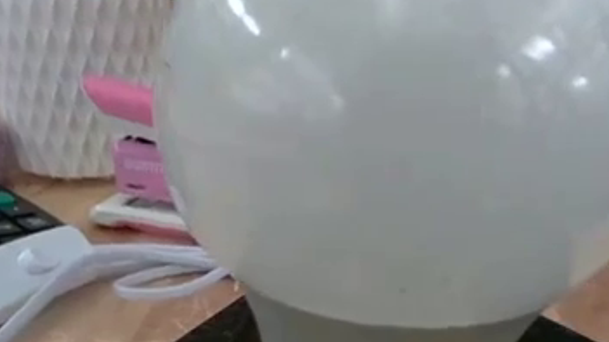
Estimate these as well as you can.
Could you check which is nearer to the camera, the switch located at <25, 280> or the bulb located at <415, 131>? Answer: The bulb.
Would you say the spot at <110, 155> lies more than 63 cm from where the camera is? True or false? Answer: False.
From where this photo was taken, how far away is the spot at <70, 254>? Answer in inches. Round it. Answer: ~9 in.
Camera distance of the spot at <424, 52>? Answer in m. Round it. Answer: ~0.05 m.
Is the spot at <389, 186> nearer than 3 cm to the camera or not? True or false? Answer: False.
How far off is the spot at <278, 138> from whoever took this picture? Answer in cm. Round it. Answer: ~5 cm.
